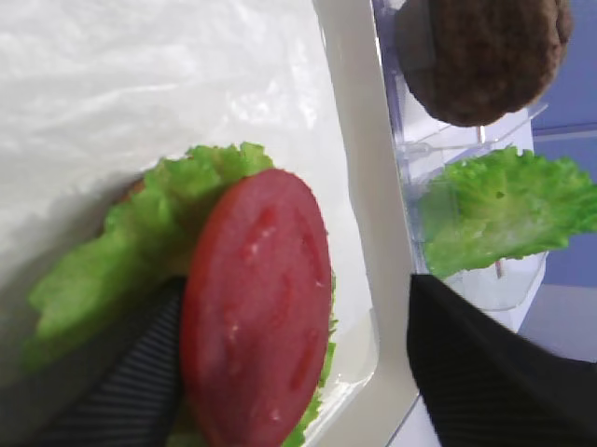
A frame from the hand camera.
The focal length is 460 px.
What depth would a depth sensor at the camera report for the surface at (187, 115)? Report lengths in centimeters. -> approximately 15.7 centimeters
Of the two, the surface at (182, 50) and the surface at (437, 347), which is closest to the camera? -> the surface at (437, 347)
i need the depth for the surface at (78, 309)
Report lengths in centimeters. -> approximately 10.6 centimeters
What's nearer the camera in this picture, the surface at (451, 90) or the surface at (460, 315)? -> the surface at (460, 315)
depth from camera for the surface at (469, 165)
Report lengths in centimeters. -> approximately 28.1 centimeters
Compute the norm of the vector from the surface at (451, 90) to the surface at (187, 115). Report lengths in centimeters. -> approximately 16.3 centimeters
